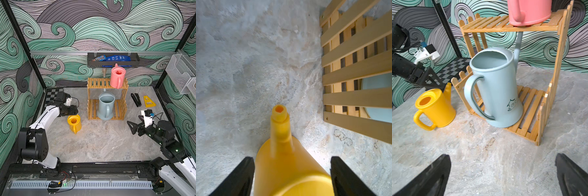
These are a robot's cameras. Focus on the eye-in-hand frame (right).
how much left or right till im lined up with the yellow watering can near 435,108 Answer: left 23.8 centimetres
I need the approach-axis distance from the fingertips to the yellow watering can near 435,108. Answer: 27.4 centimetres
